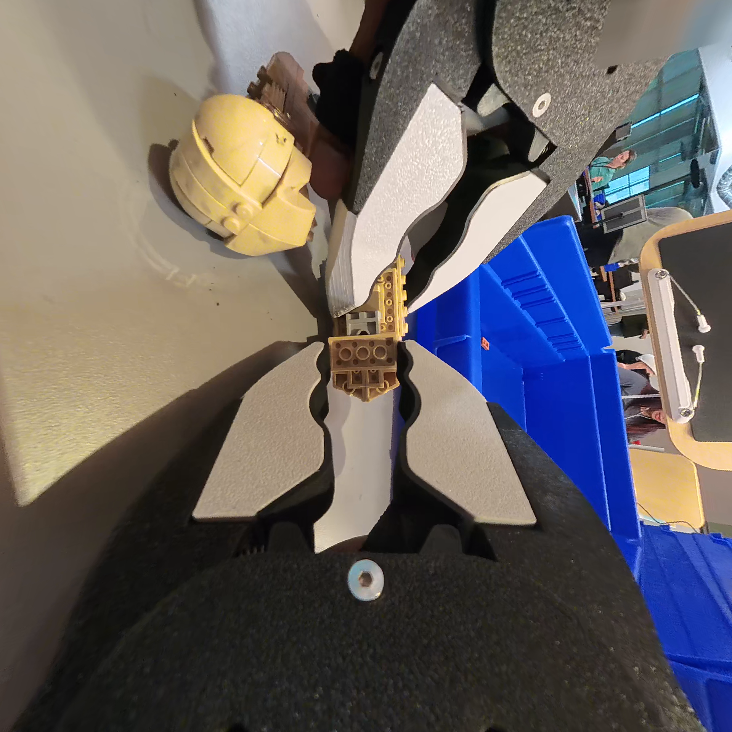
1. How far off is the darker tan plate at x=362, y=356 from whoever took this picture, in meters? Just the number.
0.142
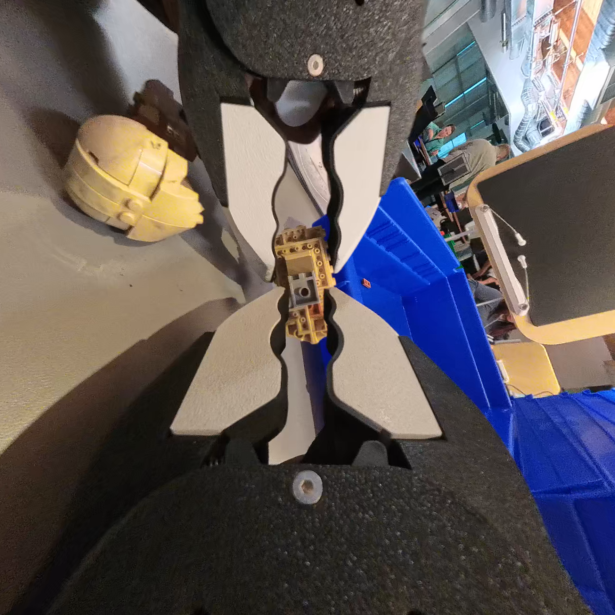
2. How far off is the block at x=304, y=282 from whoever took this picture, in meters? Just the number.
0.154
